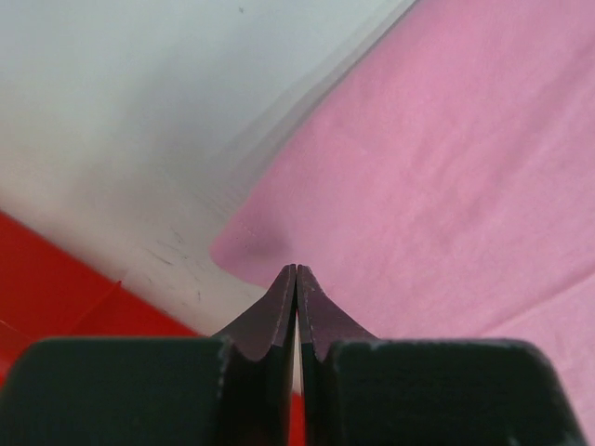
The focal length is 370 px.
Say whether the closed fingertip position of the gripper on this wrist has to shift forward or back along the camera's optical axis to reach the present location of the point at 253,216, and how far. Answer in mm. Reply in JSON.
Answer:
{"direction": "forward", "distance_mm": 42}

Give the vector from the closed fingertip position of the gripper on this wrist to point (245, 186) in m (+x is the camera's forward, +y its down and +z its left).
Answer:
(0.035, -0.042, 0.023)

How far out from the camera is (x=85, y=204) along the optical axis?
0.206m

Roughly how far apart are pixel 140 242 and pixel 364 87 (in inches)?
5.89

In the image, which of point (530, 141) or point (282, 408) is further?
point (530, 141)

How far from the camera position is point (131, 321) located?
0.657ft

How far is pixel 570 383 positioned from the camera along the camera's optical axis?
0.651ft

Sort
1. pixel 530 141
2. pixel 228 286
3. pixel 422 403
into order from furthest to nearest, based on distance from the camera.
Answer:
pixel 228 286 → pixel 530 141 → pixel 422 403

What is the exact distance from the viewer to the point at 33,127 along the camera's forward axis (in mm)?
190

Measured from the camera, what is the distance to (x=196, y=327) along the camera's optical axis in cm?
23.5

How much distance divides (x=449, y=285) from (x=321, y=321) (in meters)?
0.124

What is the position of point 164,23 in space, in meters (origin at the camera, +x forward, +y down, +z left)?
(0.156, -0.093, 0.057)

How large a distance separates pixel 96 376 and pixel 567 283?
20.7 centimetres

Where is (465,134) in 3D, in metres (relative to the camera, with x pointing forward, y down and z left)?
(0.151, -0.043, -0.073)

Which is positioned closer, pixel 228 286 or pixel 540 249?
pixel 540 249

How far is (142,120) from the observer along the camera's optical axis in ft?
0.584

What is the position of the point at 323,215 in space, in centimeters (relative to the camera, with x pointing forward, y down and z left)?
(18.2, -1.0, -1.5)

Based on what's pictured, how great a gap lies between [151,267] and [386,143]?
15.3cm

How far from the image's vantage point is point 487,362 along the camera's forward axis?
0.032m

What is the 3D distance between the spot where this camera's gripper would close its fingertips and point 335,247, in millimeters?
48

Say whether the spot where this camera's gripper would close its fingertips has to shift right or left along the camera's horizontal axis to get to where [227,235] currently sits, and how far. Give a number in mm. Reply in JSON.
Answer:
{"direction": "left", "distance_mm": 35}

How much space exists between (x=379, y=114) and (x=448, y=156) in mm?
35

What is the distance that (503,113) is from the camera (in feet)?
0.473

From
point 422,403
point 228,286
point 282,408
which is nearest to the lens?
point 422,403

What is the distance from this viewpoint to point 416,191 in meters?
0.167

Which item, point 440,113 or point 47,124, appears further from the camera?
point 47,124

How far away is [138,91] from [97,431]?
6.95 inches
